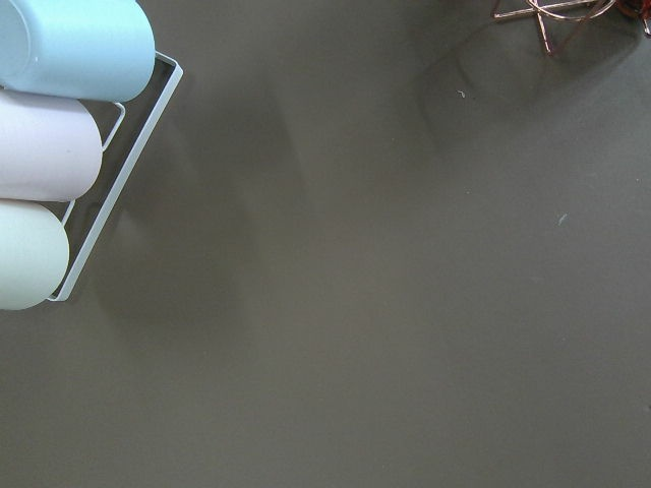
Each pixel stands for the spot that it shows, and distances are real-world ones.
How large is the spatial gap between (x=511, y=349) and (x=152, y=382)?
0.30 meters

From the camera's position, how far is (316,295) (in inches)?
15.70

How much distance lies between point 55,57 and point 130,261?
186mm

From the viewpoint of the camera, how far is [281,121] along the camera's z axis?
413mm

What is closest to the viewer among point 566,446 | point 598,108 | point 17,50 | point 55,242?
point 17,50

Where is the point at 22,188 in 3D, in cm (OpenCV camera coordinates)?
(-18.6, -3.6, 28.9)

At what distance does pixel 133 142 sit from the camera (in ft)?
1.34

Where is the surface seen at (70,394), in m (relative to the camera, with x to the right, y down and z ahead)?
(-0.214, 0.124, 0.395)

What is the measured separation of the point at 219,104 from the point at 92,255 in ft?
0.56

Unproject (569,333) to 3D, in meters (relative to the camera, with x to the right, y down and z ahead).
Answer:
(0.202, 0.072, 0.392)

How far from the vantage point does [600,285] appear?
39.5 centimetres

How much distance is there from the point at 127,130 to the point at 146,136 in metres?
0.02

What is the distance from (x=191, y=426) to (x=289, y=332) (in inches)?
4.36

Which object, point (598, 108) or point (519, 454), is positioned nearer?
point (519, 454)

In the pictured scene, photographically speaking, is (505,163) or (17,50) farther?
(505,163)

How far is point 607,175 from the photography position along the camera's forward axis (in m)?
0.40

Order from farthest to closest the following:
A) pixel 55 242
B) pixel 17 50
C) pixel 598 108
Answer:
pixel 598 108
pixel 55 242
pixel 17 50

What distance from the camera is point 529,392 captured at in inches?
15.27

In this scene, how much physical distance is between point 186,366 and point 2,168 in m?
0.20

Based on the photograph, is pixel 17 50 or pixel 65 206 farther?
pixel 65 206

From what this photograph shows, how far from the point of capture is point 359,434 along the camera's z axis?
1.271 feet

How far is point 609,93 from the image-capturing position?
0.41 m

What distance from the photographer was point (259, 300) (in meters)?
0.40
